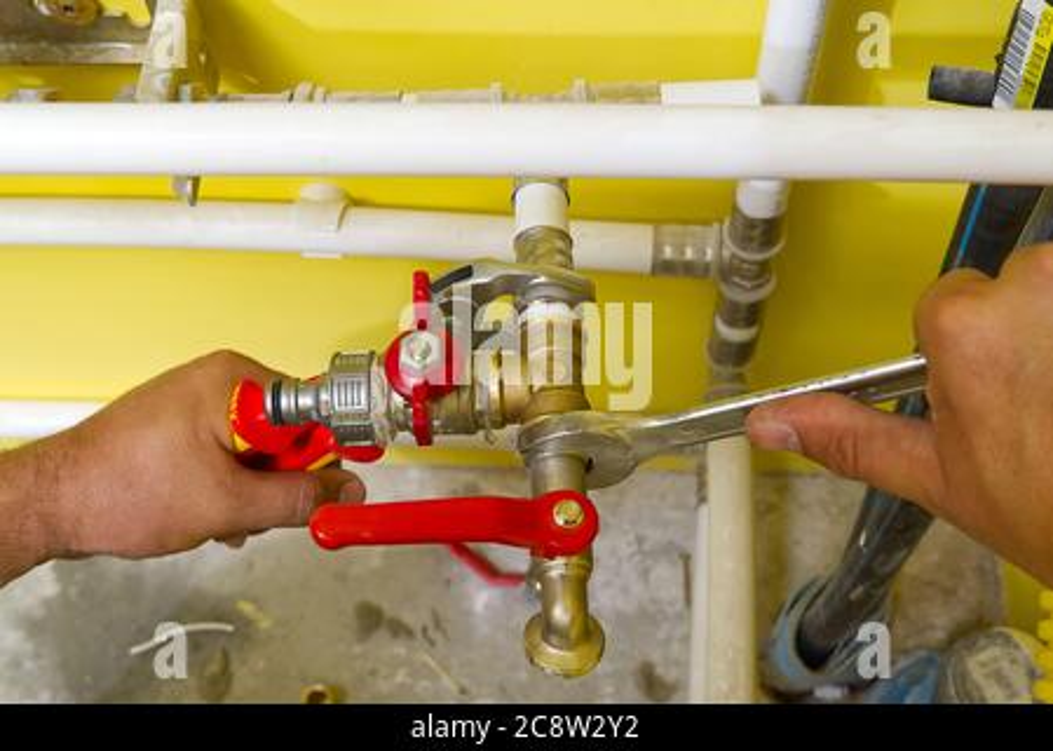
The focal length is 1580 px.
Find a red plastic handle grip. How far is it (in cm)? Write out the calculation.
Position in the image: (465, 522)
Edge pixels: (310, 524), (599, 522)
Apparent span = √((599 - 310)² + (524 - 522)²) = 289 px
True span ≈ 15.0 cm
Distance = focal length · true span / apparent span = 1580 · 15.0 / 289 = 82.0 cm
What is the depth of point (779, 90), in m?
0.952
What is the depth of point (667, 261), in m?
1.115
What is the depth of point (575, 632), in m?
0.815
